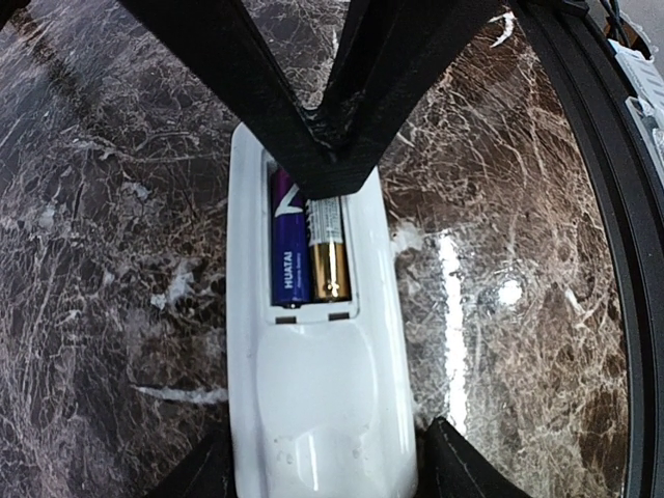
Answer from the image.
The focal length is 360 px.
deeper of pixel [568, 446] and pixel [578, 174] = Pixel [578, 174]
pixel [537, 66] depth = 15.5 centimeters
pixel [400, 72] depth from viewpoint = 6.1 centimeters
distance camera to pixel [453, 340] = 10.6 centimeters
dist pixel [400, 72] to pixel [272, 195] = 5.6 centimeters
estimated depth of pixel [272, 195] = 10.5 centimeters
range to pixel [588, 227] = 11.9 centimeters
